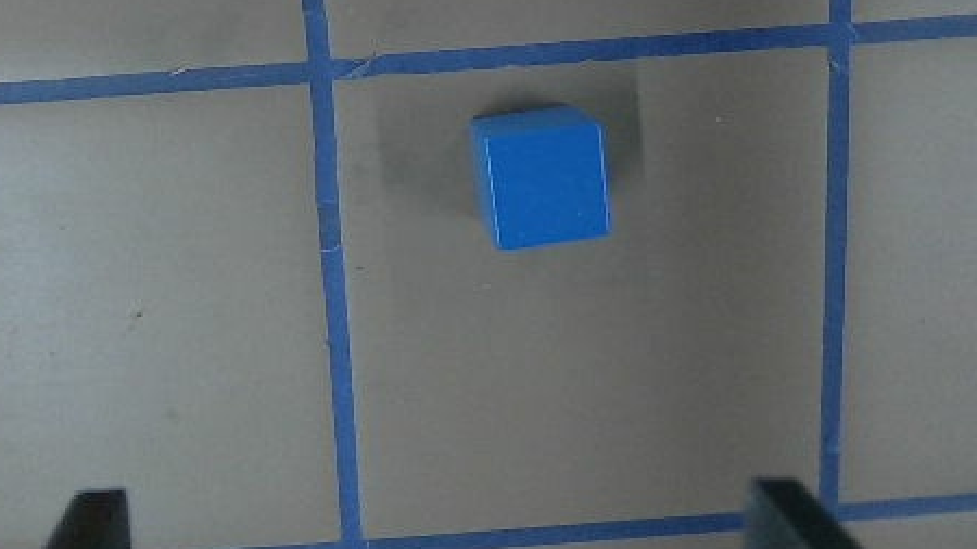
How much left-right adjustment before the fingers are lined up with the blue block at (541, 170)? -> Right 6.3 centimetres.
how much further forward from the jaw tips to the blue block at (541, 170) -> 25.7 centimetres.
